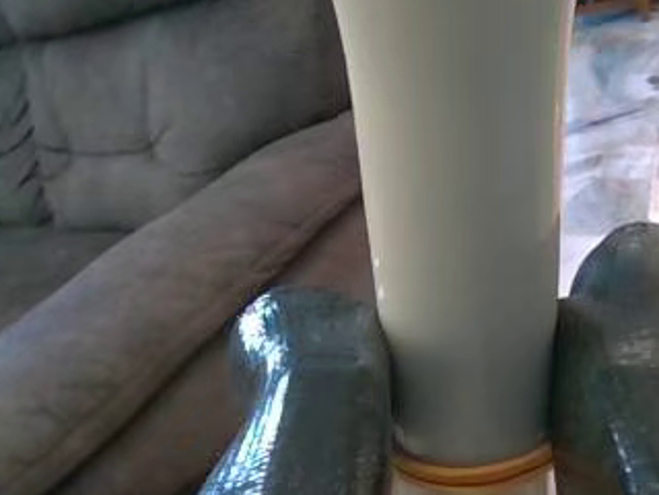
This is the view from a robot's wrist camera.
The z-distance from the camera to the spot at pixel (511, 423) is 9.2 cm.
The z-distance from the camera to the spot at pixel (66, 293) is 90.7 cm.
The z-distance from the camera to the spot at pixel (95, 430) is 81.9 cm.
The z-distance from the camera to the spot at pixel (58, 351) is 83.8 cm.
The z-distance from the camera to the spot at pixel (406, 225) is 8.4 cm.
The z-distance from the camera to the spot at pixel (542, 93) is 7.8 cm.
